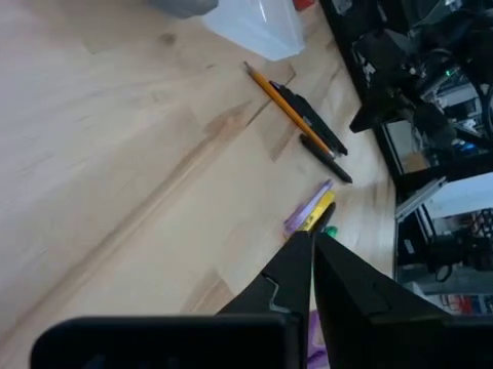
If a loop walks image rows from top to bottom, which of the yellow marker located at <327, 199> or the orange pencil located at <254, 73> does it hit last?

The yellow marker

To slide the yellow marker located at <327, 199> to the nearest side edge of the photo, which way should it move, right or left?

Right

